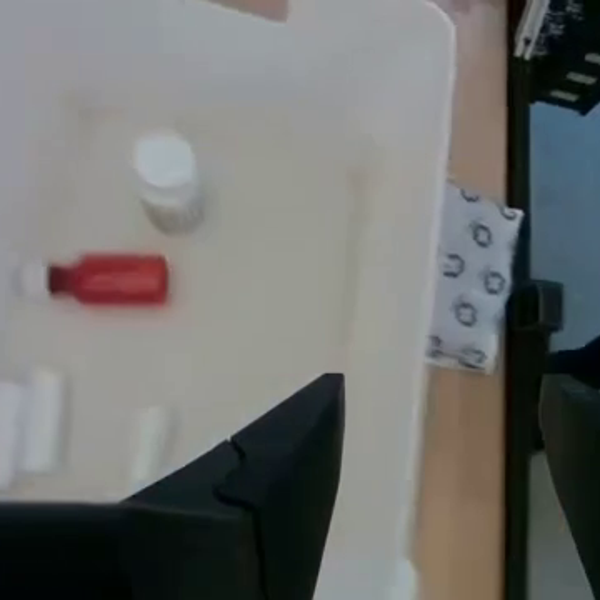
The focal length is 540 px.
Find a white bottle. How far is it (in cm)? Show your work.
Pixel: (162, 157)
Endpoints: (139, 187), (199, 175)
Apparent span = sqrt((199 - 139)^2 + (187 - 175)^2) = 61 px
Physical span: about 4.5 cm
Depth = focal length * physical span / apparent span = 540 * 4.5 / 61 = 39.8 cm
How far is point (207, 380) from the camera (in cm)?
45.6
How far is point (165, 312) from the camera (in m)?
0.460
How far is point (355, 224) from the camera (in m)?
0.527
